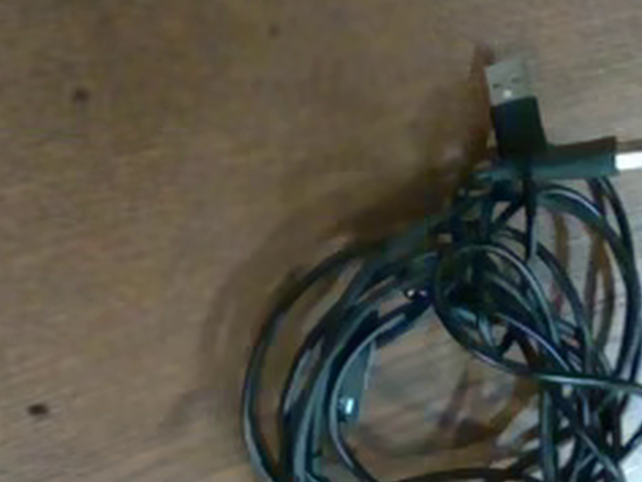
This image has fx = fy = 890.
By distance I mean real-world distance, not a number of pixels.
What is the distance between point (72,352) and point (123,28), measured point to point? 90 millimeters.
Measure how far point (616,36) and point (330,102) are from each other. 96 millimeters.
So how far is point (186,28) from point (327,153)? 52 millimeters.
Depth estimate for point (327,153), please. 262 millimeters.
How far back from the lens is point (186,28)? 249 millimeters.
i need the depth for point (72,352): 254 millimeters.
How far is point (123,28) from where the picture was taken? 245 millimeters.
